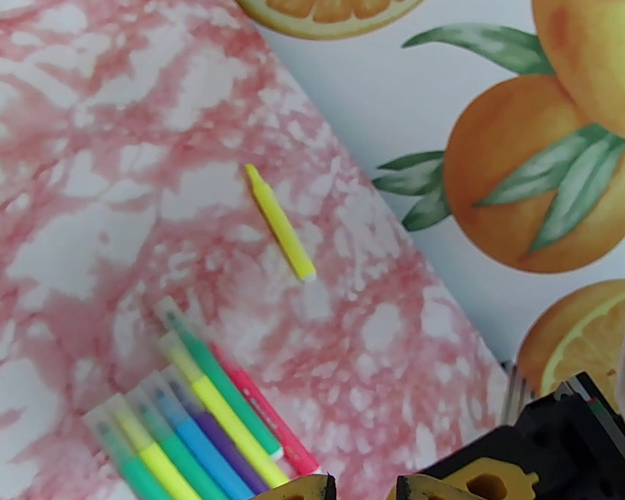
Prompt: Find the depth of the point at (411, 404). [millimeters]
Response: That's 473 millimeters.

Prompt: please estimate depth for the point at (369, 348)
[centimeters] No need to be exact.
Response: Around 47 centimeters.

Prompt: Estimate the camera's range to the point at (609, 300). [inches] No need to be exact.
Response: The camera is 23 inches from the point at (609, 300).

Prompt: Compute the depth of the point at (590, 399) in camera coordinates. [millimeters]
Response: Approximately 129 millimeters.

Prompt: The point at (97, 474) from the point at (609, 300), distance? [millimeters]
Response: The distance is about 639 millimeters.

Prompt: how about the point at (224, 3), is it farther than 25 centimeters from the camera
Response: yep

